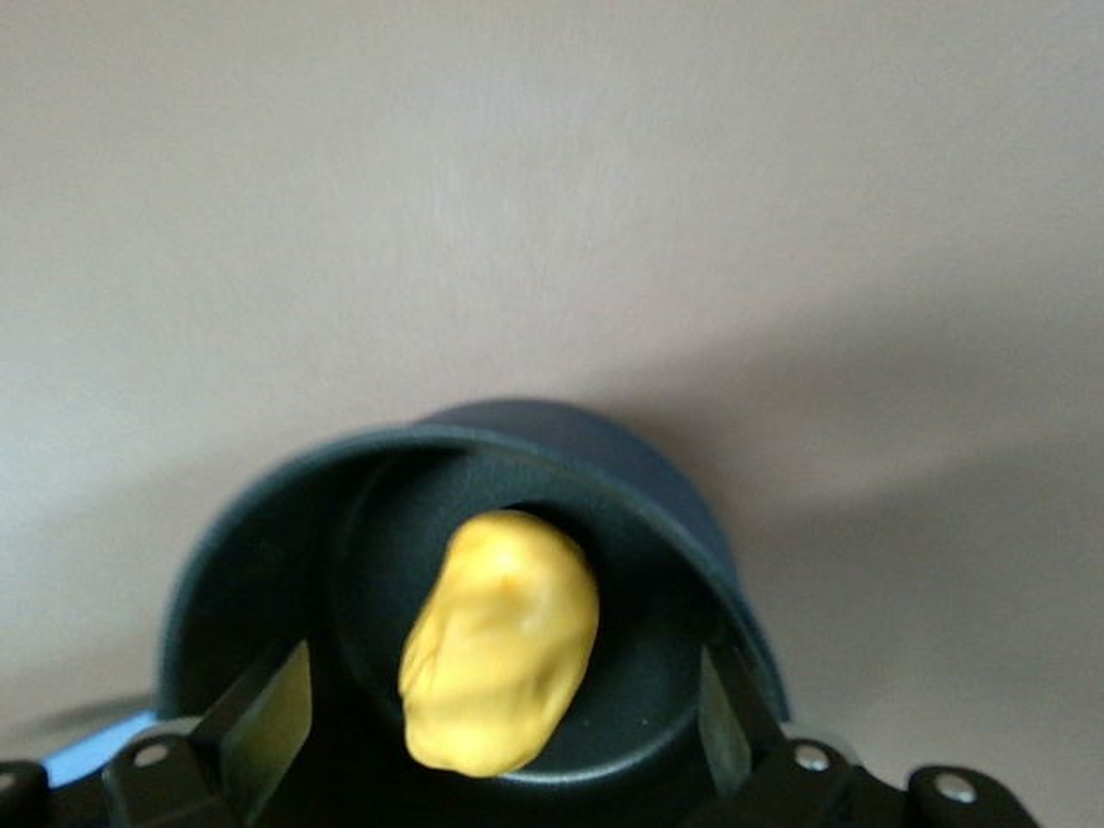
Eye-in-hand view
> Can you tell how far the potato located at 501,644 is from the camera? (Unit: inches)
7.4 inches
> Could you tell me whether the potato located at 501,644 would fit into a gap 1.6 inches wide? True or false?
false
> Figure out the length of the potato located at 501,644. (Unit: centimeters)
7.5 centimeters
